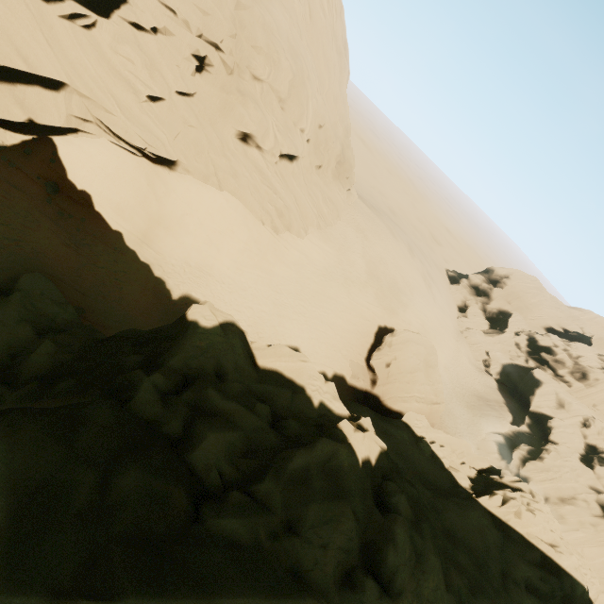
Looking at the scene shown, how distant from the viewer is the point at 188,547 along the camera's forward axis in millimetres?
4148

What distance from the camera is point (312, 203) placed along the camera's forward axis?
33.0 m

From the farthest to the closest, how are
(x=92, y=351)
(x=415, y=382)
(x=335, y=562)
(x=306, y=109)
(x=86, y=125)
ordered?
(x=415, y=382)
(x=306, y=109)
(x=86, y=125)
(x=92, y=351)
(x=335, y=562)

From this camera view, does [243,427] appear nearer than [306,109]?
Yes

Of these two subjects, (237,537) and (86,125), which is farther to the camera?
(86,125)

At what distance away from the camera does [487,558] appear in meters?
13.1

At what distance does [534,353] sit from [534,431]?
20327 millimetres

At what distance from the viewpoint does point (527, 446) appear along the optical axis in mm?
37281

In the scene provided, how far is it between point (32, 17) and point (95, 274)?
466 inches

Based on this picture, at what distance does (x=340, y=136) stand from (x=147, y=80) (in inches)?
855

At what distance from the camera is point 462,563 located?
32.1ft

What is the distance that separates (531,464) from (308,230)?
3672 centimetres

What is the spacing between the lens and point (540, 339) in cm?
5744

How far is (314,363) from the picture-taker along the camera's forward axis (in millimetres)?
26750

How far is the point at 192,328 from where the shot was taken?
8898 mm

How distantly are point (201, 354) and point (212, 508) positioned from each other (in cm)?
427

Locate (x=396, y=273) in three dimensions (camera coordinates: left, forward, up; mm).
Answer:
(-13642, 43438, 4140)

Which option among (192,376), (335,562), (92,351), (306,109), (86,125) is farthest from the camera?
(306,109)

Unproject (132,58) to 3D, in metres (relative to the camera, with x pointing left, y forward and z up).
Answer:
(9.72, 17.33, 13.94)

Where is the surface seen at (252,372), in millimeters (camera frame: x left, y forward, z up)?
(1511, 9211, -2144)

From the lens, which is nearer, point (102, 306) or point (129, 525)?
point (129, 525)

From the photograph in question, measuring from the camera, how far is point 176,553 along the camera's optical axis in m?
3.97

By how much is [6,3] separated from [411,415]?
2846 cm
